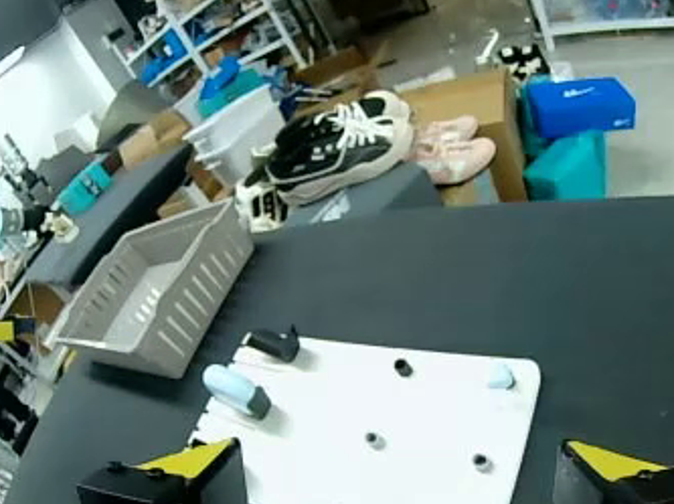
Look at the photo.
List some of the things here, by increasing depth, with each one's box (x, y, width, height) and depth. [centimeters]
light blue plastic peg: [488, 362, 28, 29], 27.4 cm
light blue plastic peg: [202, 364, 69, 55], 31.9 cm
gray plastic basket: [55, 200, 198, 179], 61.9 cm
black sneaker: [267, 113, 146, 93], 77.7 cm
black sneaker: [275, 91, 136, 61], 83.6 cm
pink shoe: [415, 138, 81, 48], 88.5 cm
pink shoe: [417, 115, 63, 29], 97.9 cm
blue box: [524, 77, 112, 63], 110.7 cm
blue box: [524, 130, 83, 70], 112.8 cm
cardboard box: [403, 69, 123, 133], 113.4 cm

